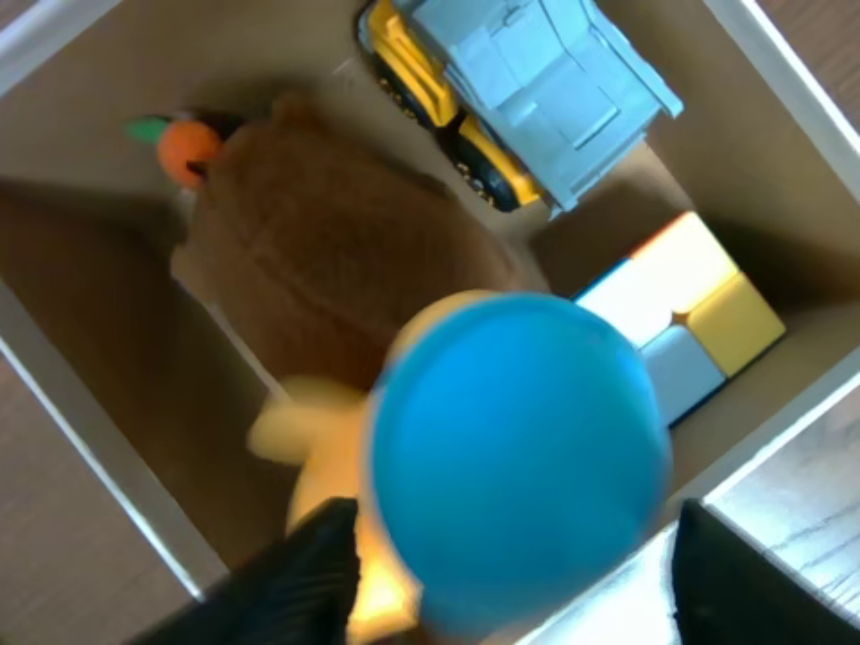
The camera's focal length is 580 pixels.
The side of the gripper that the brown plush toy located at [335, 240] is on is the left.
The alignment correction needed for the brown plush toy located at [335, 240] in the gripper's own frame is 1.7 inches left and 1.0 inches up.
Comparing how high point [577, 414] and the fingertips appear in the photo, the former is higher.
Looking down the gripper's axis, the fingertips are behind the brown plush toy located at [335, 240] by 3.0 inches.
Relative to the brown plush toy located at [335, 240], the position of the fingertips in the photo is lower.
